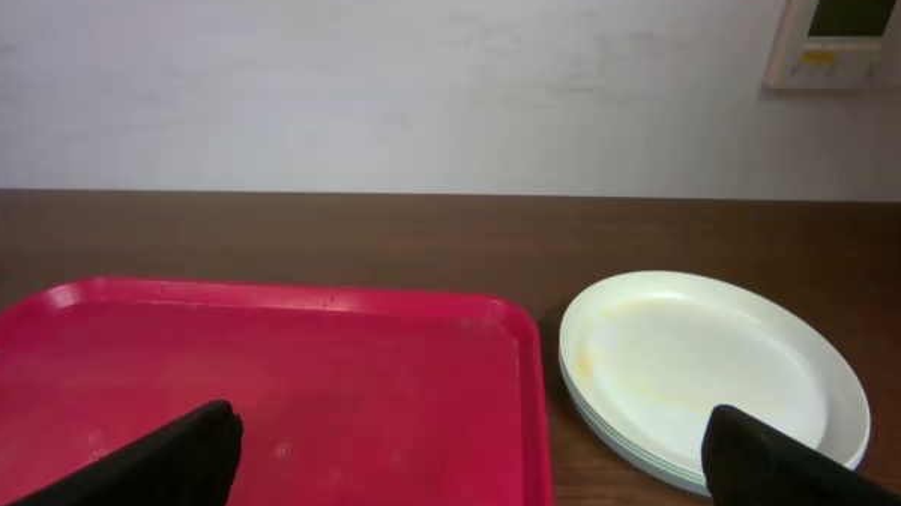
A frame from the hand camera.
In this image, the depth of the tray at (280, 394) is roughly 12.8 inches.
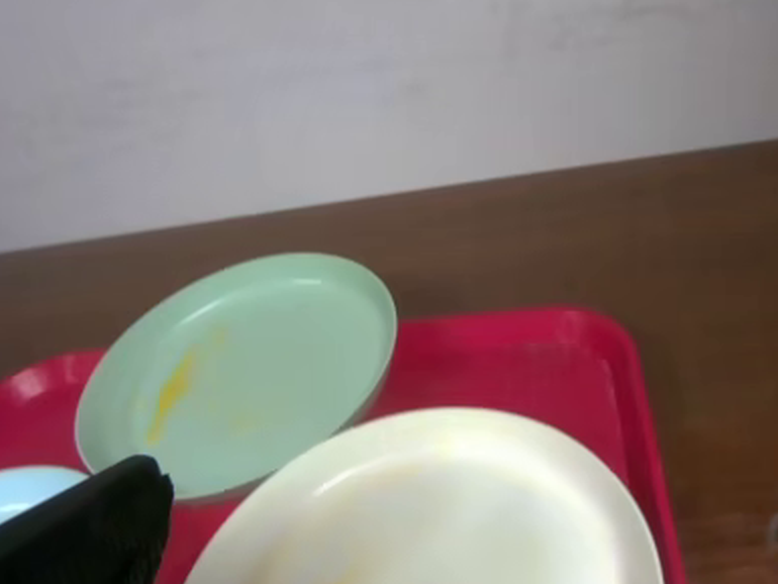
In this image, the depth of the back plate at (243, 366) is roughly 15.9 inches.
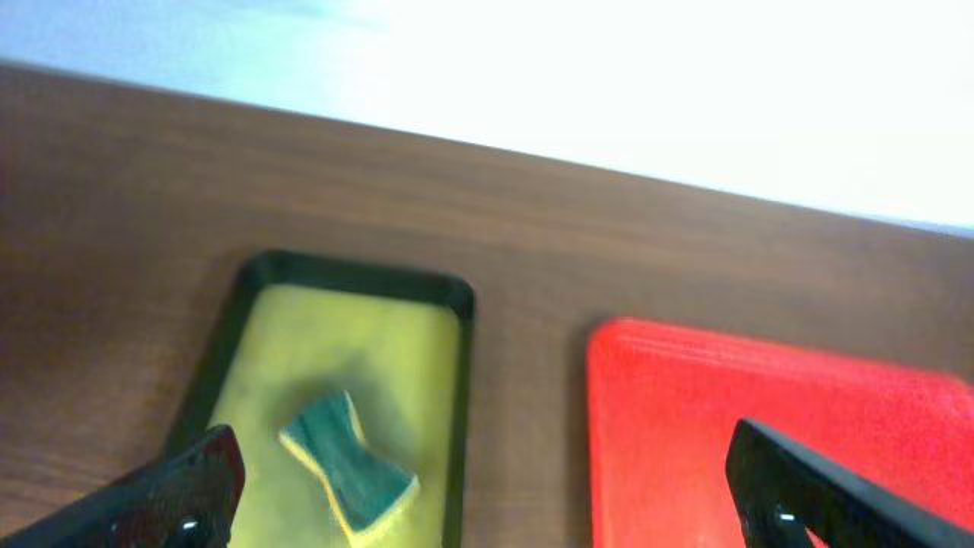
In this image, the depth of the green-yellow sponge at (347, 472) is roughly 12.6 inches.
